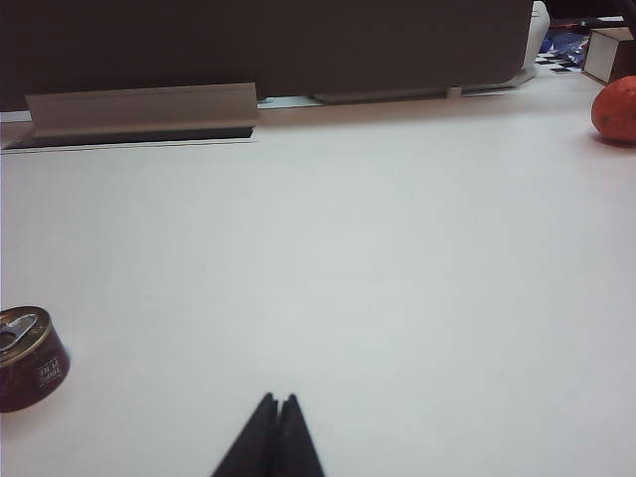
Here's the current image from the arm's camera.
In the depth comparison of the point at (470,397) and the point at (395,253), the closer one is the point at (470,397).
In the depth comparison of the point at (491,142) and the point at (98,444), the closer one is the point at (98,444).
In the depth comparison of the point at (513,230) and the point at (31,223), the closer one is the point at (513,230).
